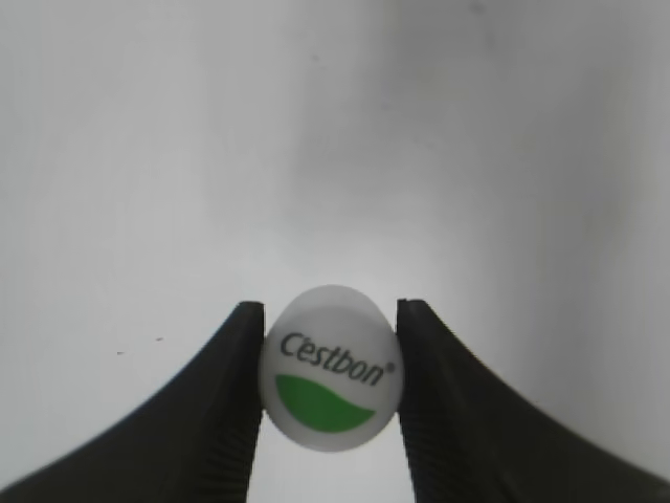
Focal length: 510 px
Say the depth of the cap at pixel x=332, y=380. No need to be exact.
Maybe 106 millimetres.
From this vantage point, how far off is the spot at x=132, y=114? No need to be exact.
189 millimetres.
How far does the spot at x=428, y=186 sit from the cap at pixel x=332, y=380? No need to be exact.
Around 94 millimetres, point to point.
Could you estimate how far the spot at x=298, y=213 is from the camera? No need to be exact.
I'd estimate 189 millimetres.
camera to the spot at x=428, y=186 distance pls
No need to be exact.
Roughly 180 millimetres from the viewpoint.
